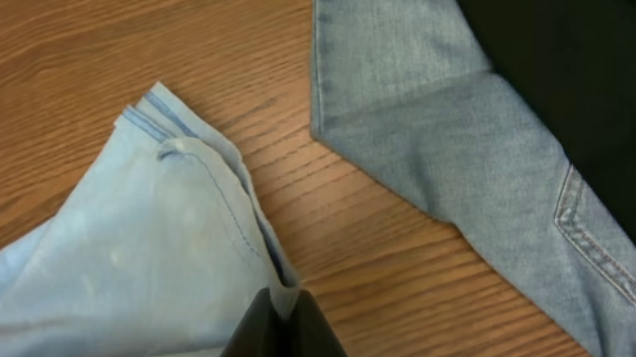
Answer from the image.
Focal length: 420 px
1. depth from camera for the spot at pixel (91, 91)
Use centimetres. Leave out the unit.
27.9
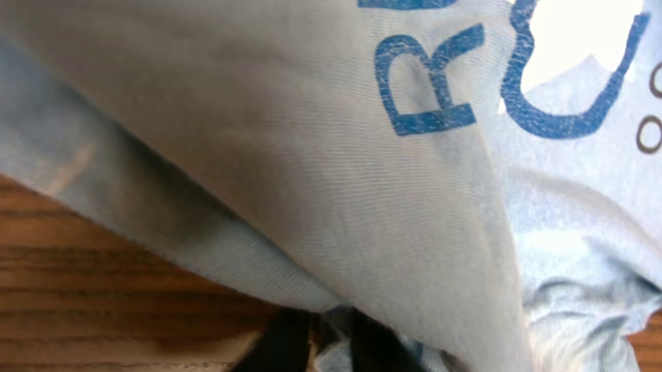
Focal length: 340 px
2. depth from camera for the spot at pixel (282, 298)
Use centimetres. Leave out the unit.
8.8
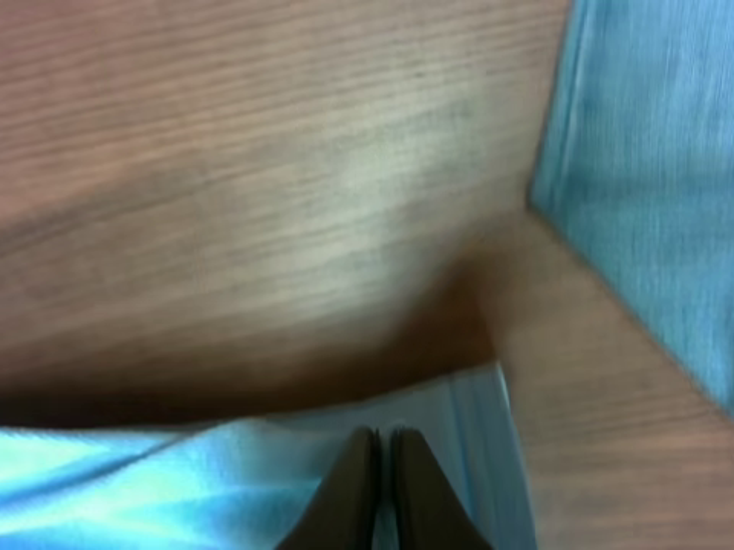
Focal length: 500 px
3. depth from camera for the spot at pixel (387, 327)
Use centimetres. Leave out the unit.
16.7
